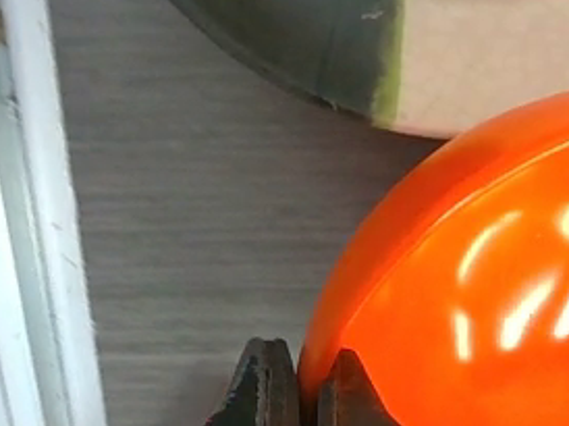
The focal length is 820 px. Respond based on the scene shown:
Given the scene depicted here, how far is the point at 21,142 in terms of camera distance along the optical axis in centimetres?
19.9

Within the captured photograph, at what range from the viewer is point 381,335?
14.8 centimetres

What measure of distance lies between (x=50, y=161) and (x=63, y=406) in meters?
0.075

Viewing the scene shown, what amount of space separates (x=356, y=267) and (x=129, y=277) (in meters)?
0.085

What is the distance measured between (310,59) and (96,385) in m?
0.102

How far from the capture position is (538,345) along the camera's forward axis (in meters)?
0.166

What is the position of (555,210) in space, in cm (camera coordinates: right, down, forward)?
(5.2, 0.0, 15.4)

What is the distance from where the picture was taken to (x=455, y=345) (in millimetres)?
161

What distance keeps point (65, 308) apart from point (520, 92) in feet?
0.418

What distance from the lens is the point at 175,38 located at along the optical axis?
169 mm

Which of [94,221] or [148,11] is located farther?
[94,221]

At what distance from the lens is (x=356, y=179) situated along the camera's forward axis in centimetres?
18.2

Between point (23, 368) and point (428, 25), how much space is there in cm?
14.4

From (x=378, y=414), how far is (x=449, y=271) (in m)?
0.056

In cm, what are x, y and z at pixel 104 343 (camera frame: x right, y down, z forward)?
(-4.4, 3.3, 20.4)

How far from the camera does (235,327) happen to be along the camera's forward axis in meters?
0.200

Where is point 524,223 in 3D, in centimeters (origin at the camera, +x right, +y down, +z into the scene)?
(4.6, 0.2, 15.4)

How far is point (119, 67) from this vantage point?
0.566ft

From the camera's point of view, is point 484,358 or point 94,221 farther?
point 94,221

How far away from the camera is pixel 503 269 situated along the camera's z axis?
158 millimetres
